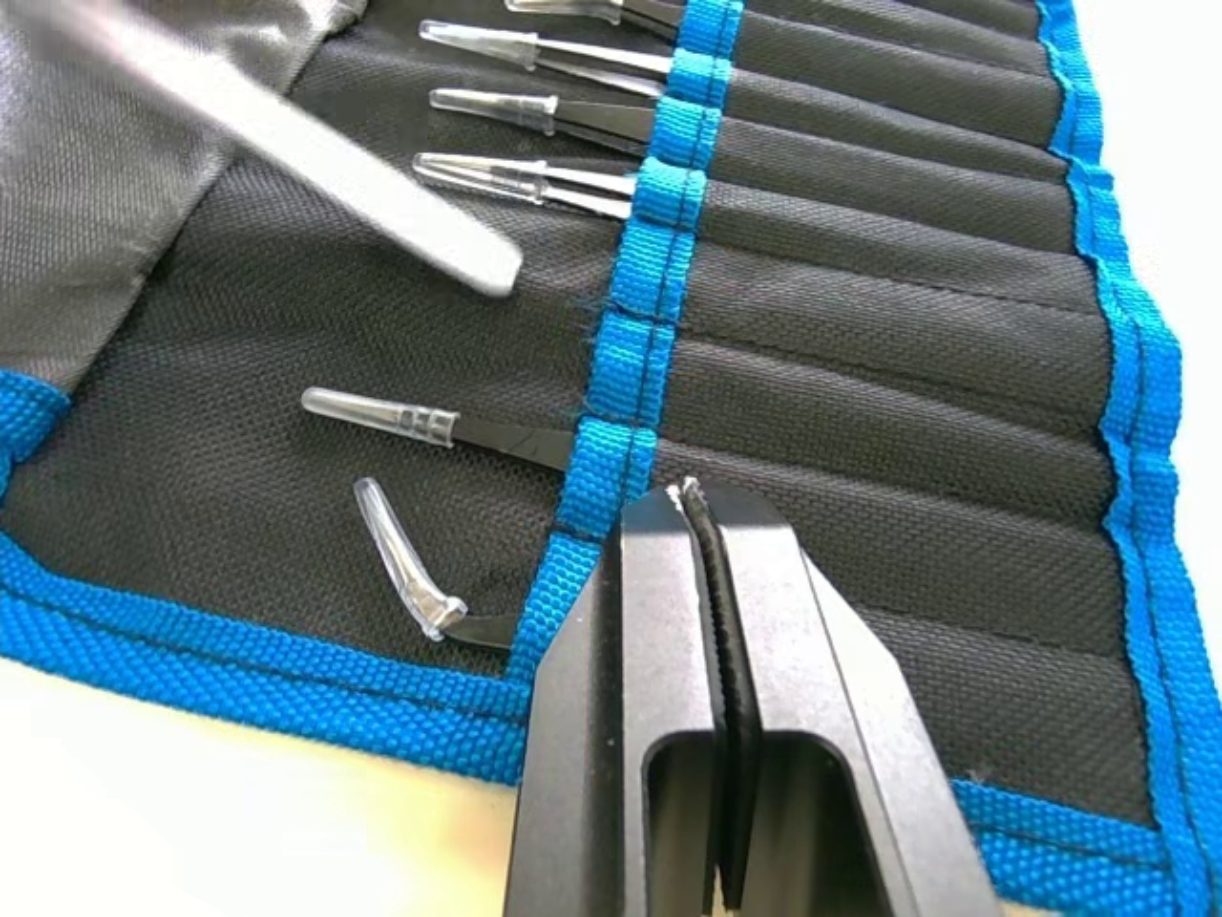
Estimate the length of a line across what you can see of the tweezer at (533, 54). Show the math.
Real span ~ 5.2 cm
Opposite edges: (420, 35), (665, 77)
Span in the image = sqrt((665 - 420)**2 + (77 - 35)**2) = 249 px
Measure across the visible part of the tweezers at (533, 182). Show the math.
Real span ~ 4.2 cm
Opposite edges: (412, 164), (631, 198)
Span in the image = sqrt((631 - 412)**2 + (198 - 164)**2) = 222 px
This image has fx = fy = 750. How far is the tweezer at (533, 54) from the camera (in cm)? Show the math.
Distance = focal length * real span / span in the image = 750 * 5.2 / 249 = 15.7 cm
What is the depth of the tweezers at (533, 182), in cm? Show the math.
Distance = focal length * real span / span in the image = 750 * 4.2 / 222 = 14.2 cm
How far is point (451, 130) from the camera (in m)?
0.146
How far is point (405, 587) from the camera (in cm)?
10.0
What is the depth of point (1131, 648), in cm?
10.6
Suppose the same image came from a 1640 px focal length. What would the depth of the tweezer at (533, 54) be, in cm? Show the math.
Distance = focal length * real span / span in the image = 1640 * 5.2 / 249 = 34.2 cm
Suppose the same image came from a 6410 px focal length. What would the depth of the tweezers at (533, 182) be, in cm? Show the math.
Distance = focal length * real span / span in the image = 6410 * 4.2 / 222 = 121.3 cm
